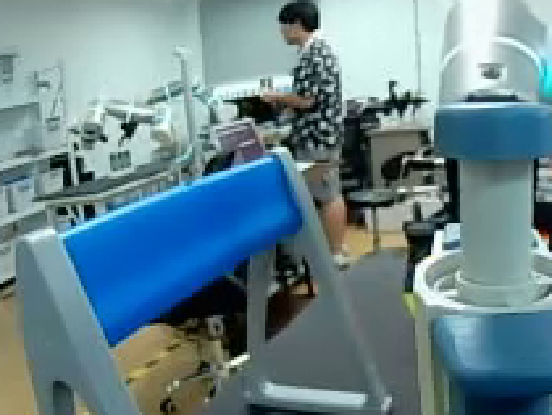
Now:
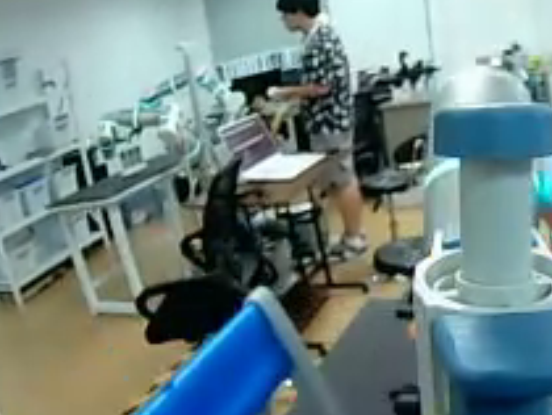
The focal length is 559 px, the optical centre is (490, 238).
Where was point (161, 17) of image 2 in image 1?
[157, 32]
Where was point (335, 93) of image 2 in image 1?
[322, 108]
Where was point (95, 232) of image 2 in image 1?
hidden
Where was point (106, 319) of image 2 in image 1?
hidden
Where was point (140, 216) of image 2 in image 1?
hidden
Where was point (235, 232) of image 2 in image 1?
hidden
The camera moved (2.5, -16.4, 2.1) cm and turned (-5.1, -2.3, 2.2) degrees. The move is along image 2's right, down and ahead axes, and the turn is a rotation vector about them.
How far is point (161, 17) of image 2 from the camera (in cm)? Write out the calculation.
In image 1: (157, 32)
Lens distortion: too large to triangulate
Depth ≈ 510.3 cm
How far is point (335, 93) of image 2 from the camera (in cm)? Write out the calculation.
In image 1: (322, 108)
Lens distortion: too large to triangulate
Depth ≈ 288.1 cm
